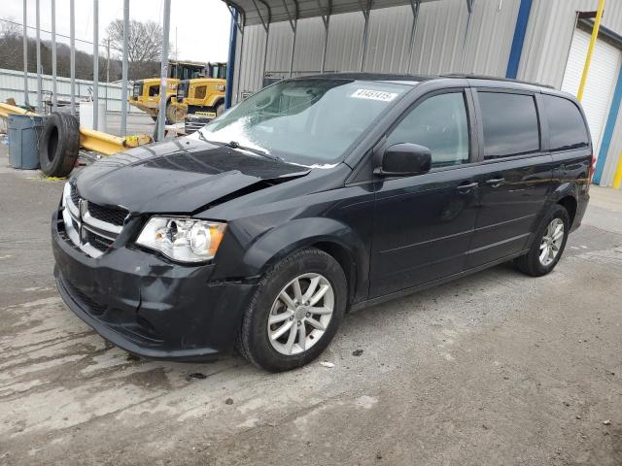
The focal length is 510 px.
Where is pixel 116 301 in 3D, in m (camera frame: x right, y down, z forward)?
(-0.99, 0.35, 2.58)

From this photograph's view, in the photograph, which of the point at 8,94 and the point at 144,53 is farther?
the point at 144,53

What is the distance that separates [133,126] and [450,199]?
21939mm

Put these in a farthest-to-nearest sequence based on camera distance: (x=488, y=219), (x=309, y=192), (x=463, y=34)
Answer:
(x=463, y=34) > (x=488, y=219) > (x=309, y=192)

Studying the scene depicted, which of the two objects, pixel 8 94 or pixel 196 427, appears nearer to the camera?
pixel 196 427

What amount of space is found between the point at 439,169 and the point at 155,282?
2.12 m

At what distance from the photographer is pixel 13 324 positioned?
3.35 meters

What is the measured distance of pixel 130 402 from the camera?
8.70 ft

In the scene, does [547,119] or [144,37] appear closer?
[547,119]

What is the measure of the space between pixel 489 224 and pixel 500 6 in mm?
6907

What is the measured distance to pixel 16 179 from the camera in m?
8.09

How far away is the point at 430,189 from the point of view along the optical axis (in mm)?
3488

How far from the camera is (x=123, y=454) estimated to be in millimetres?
2279

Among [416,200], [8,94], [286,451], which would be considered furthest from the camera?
[8,94]

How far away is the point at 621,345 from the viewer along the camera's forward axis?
3910 mm

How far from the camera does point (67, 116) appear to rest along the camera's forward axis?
8172mm

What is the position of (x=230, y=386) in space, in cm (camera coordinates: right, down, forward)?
(-45, 87, 287)

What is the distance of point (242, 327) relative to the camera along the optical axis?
274cm

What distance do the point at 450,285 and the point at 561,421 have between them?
2.07 meters

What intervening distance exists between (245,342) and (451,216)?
181 cm

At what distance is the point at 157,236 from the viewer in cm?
258

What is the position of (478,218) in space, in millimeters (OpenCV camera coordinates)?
(1306, -110, 3967)

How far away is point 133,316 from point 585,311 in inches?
154
